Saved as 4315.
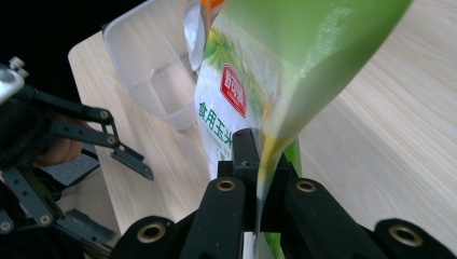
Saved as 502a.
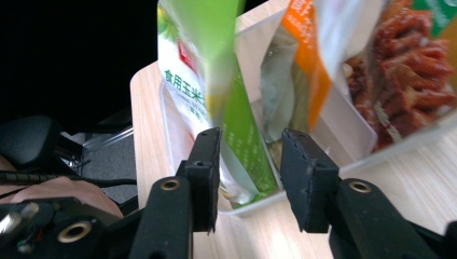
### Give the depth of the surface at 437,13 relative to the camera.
146 millimetres

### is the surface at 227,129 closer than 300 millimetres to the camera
yep

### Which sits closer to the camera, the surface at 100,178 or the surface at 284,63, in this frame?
the surface at 284,63

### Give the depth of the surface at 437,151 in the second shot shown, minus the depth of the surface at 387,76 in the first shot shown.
-81 millimetres

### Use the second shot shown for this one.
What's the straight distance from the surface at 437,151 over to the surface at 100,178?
1287 millimetres

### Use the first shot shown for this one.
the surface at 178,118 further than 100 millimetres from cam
yep

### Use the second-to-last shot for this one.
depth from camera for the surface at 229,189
70 millimetres

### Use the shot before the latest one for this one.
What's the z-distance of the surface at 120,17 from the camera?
292 millimetres

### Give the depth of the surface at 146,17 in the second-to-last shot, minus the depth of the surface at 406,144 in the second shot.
139 millimetres

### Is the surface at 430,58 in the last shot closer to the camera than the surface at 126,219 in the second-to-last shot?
yep

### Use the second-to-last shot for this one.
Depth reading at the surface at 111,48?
277 millimetres

